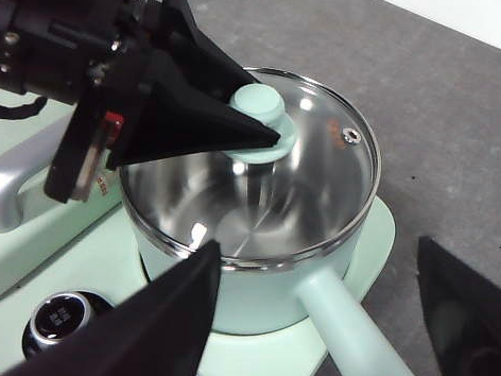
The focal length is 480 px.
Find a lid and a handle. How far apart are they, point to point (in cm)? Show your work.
Lid: at (263, 231), depth: about 32.6 cm
Handle: at (369, 364), depth: about 23.9 cm
Offset in the image plane: about 8.0 cm
Depth offset = 32.6 - 23.9 = 8.7 cm
Straight-line distance = sqrt(offset in the image plane^2 + depth offset^2) = sqrt(8.0^2 + 8.7^2) = 11.8 cm
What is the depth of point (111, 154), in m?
0.218
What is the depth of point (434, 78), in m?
0.613
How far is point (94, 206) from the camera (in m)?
0.340
